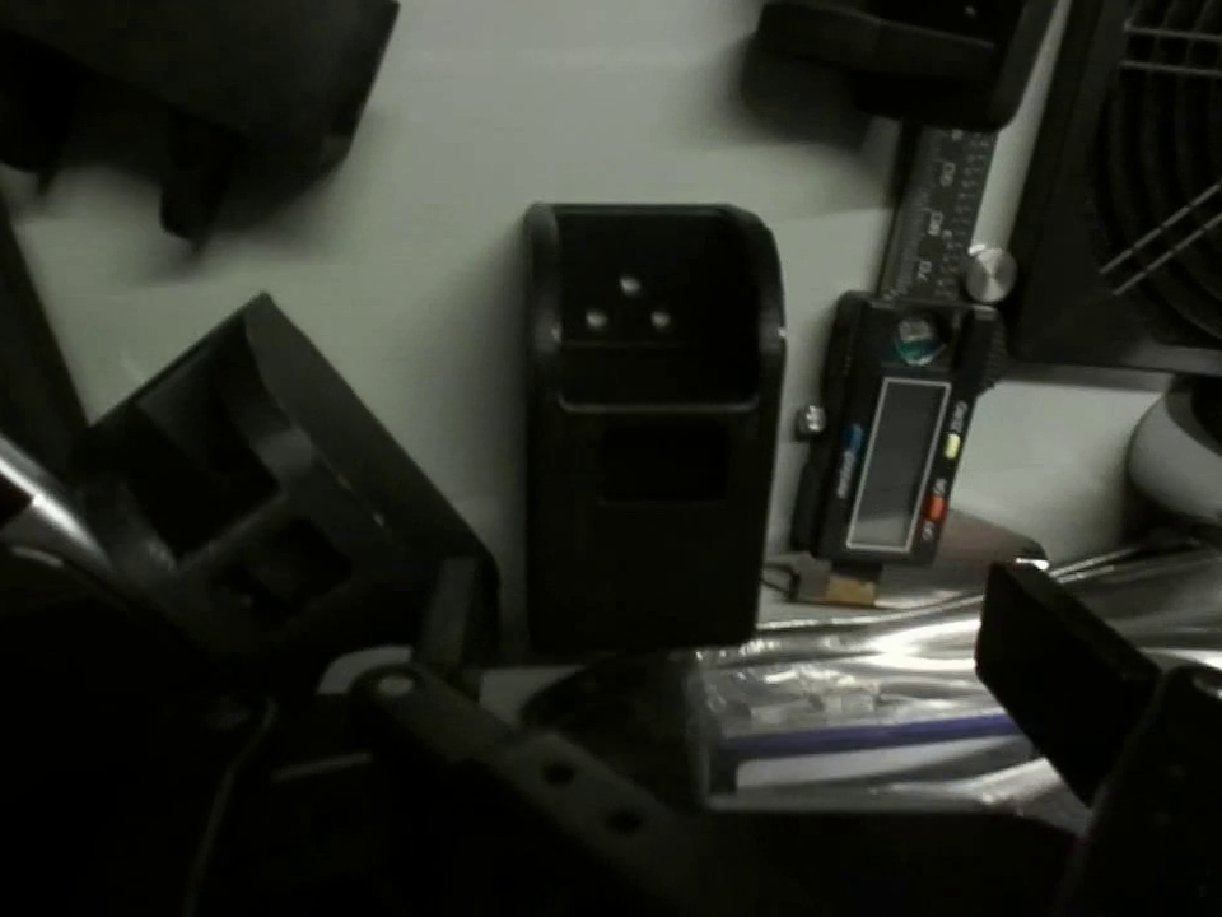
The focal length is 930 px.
Do you think the similar black block near column 288, row 470 or the digital caliper is closer to the camera? The similar black block
how long the upright-looking black block near column 651, row 511 is? 3.5 inches
How far off is the similar black block near column 288, row 470 from the upright-looking black block near column 651, row 511? 2.6 inches
For a two-finger grasp, how wide is the upright-looking black block near column 651, row 511? 1.8 inches
How far is the shiny plastic bag near column 862, row 689 from the digital caliper near column 900, row 446? 2.2 inches
